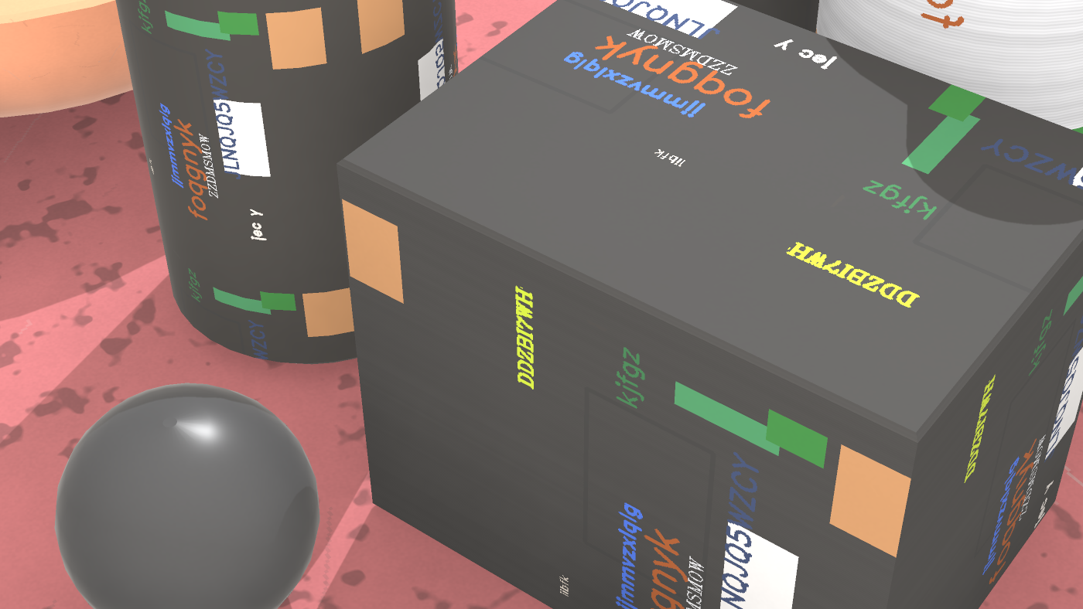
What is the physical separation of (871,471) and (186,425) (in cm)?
10.9

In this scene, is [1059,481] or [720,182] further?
[1059,481]

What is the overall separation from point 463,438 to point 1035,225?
0.318ft

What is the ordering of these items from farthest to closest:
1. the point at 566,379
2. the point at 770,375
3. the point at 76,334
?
1. the point at 76,334
2. the point at 566,379
3. the point at 770,375

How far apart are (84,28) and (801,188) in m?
0.163

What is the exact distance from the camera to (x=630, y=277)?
25.3cm

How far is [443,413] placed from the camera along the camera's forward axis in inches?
11.61

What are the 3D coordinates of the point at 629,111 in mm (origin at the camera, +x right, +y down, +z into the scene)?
(14, -30, 282)

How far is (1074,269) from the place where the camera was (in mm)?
263

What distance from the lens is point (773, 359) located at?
24.0cm

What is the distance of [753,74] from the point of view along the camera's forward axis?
29.0 centimetres

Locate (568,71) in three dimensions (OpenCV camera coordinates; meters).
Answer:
(0.004, -0.038, 0.291)

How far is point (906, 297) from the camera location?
24.9 cm

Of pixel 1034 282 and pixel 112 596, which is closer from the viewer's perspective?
pixel 1034 282

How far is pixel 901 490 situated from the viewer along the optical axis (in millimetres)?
237

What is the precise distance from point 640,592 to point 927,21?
105mm

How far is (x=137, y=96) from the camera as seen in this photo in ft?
1.065

